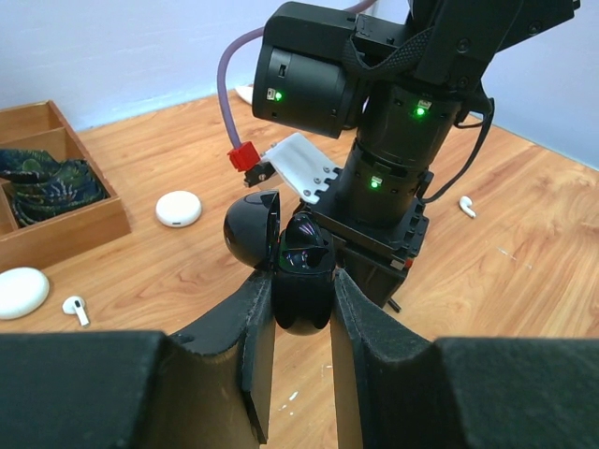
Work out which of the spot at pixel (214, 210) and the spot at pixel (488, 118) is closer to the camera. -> the spot at pixel (488, 118)
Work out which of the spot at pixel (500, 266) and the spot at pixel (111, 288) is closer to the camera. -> the spot at pixel (111, 288)
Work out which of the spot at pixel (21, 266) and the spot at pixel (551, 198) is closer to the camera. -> the spot at pixel (21, 266)
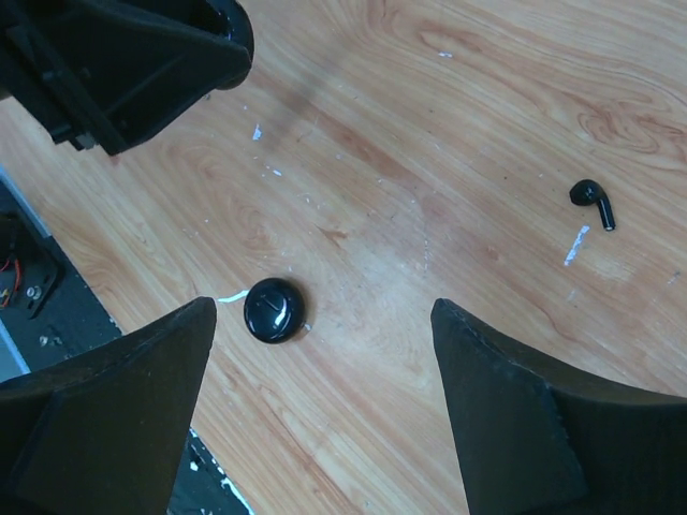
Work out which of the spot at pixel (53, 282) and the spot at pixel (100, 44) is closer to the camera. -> the spot at pixel (100, 44)
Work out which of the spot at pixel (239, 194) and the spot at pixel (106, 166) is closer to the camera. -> the spot at pixel (239, 194)
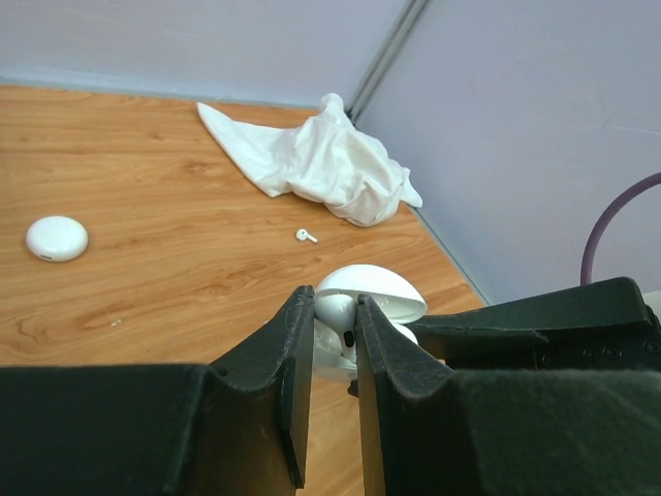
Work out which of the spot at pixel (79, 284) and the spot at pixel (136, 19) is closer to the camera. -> the spot at pixel (79, 284)
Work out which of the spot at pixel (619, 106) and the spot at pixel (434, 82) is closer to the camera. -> the spot at pixel (619, 106)
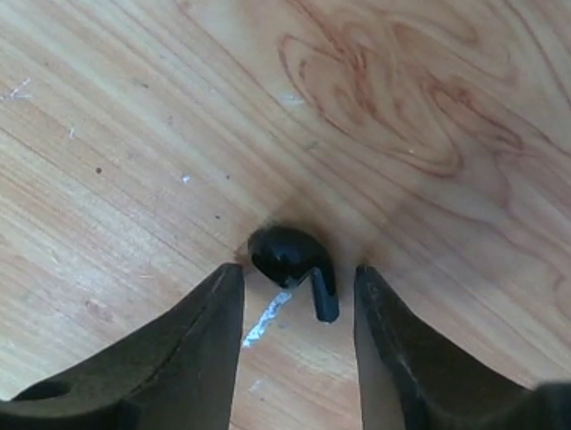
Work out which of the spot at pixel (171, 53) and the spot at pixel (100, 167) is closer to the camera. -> the spot at pixel (171, 53)
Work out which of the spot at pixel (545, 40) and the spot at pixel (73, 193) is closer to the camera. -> the spot at pixel (545, 40)
